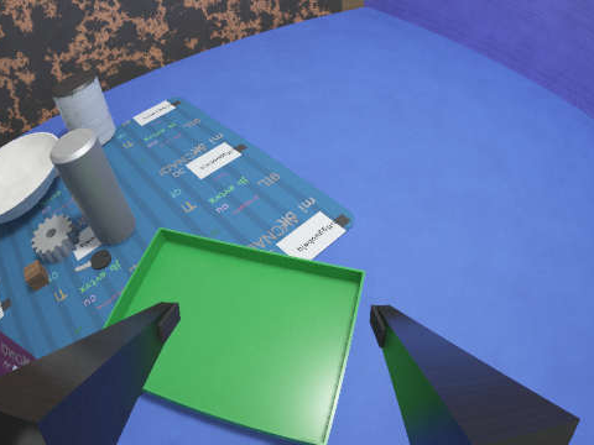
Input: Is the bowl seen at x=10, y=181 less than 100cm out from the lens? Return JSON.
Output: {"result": true}
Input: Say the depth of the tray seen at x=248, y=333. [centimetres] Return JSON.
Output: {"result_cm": 32.8}
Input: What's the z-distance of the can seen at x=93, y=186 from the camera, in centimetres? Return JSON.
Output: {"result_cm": 33.2}
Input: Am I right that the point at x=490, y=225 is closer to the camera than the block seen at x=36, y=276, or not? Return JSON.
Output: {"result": false}
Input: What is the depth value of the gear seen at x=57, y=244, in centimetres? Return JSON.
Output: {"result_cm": 37.3}
